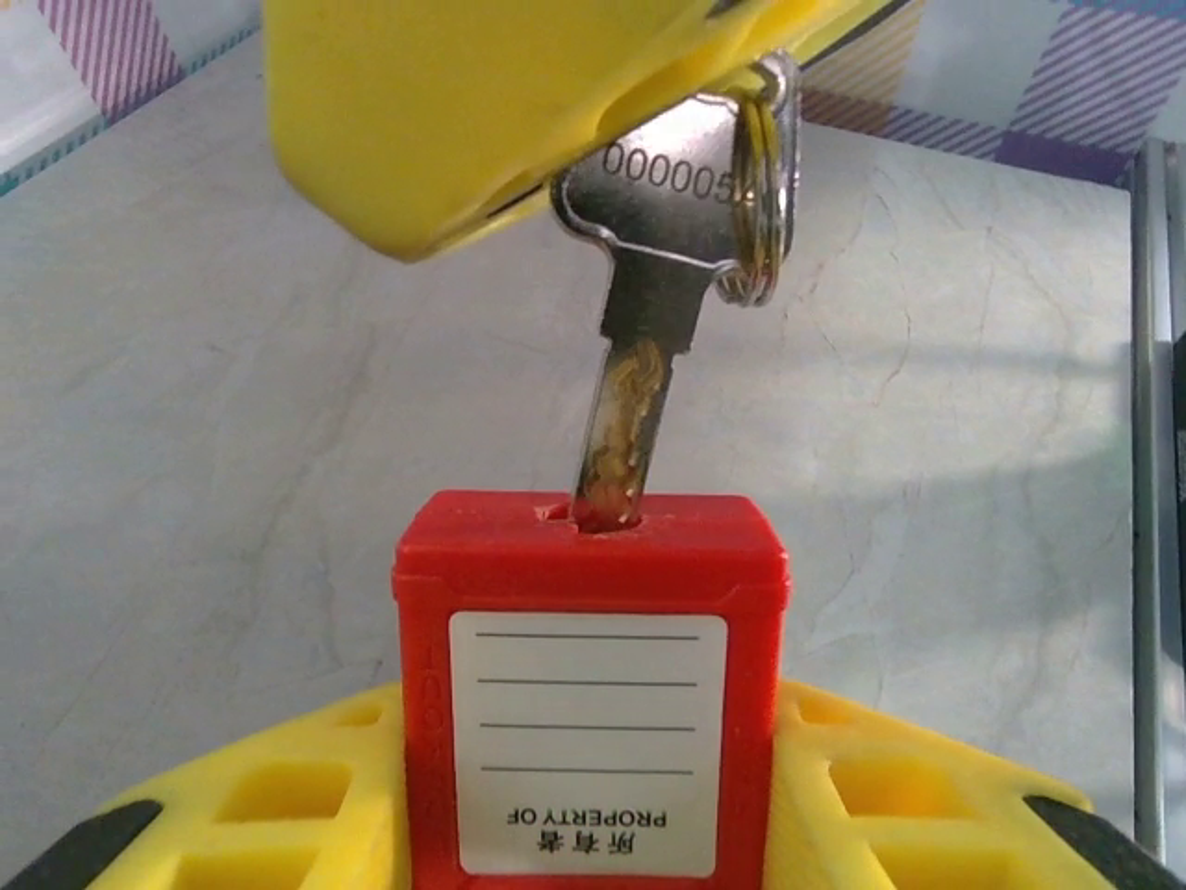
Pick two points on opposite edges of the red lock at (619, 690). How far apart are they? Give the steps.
Physical span: about 3.6 cm
Edges: (404, 690), (775, 690)
Apparent span = 775 - 404 = 371 px
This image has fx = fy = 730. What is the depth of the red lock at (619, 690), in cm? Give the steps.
Distance = focal length * physical span / apparent span = 730 * 3.6 / 371 = 7.1 cm
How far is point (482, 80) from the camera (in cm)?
5.0
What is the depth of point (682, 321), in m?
0.071
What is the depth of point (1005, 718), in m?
0.278
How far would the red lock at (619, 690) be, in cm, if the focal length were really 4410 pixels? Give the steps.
Distance = focal length * physical span / apparent span = 4410 * 3.6 / 371 = 42.8 cm
